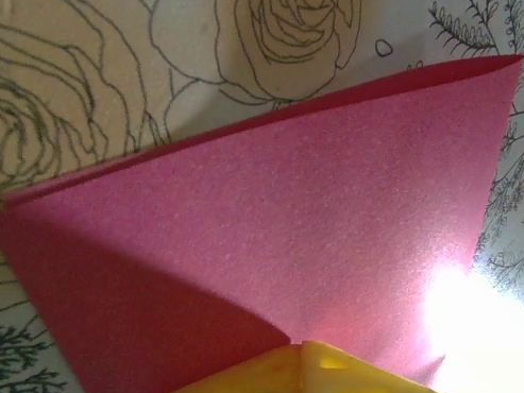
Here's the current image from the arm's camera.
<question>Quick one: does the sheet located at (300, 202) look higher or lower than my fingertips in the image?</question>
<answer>higher</answer>
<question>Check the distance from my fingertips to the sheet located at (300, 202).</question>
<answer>roughly 4.3 cm</answer>
